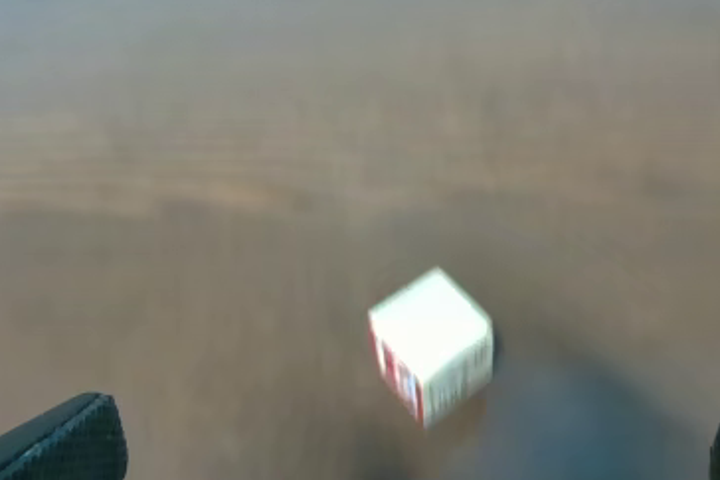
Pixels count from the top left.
If the end effector travels 50 mm straight along where it's pointed, does it stop short of the block at (428, 322)? Yes
How far apart sideways are the gripper tips and the block at (428, 322), and in what direction? A rough figure will do. 6 mm to the right
